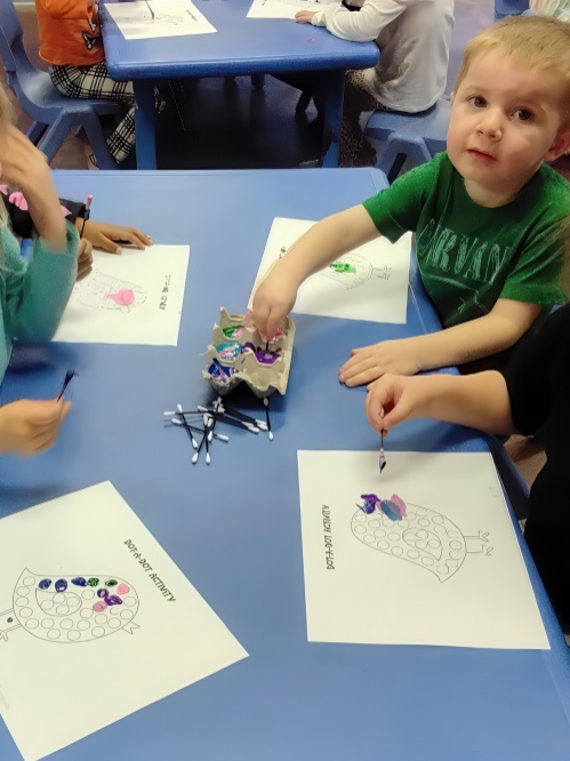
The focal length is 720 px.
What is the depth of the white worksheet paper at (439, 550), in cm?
78.5
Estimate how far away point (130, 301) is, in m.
1.135
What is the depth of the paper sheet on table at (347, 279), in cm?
120.8
